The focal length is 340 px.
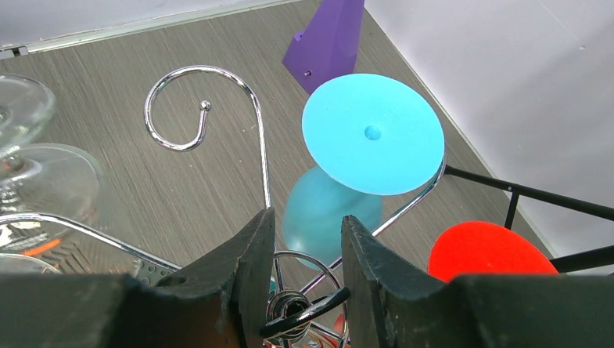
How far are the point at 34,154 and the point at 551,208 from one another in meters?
0.826

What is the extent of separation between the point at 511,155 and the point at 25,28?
864 mm

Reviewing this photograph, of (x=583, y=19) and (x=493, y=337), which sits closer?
(x=493, y=337)

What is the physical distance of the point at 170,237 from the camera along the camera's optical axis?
457 mm

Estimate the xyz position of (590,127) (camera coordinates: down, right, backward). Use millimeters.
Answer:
(-70, 426, -495)

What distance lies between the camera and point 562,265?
0.393 metres

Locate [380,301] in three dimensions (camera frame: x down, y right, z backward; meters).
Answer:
(0.026, 0.015, -0.068)

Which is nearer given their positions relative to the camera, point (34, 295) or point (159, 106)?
point (34, 295)

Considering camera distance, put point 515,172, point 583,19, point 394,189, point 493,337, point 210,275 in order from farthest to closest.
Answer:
point 515,172 > point 583,19 > point 394,189 > point 210,275 > point 493,337

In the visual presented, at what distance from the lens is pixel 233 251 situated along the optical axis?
0.098 metres

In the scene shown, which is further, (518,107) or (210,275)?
(518,107)

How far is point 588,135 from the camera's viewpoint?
499 millimetres

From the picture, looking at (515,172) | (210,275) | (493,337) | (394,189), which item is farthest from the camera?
(515,172)

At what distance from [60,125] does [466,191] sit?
0.661 m

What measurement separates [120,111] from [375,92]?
46.3cm

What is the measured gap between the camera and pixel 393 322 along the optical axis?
5.7 centimetres

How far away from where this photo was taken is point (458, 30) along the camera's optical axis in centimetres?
61.3

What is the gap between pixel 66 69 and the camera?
1.734 feet

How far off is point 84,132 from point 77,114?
0.033 meters

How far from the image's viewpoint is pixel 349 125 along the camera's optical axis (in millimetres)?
177

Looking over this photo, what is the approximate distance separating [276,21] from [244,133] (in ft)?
0.889

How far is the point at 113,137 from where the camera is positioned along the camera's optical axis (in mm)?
499

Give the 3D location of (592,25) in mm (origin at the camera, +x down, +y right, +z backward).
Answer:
(-201, 388, -450)
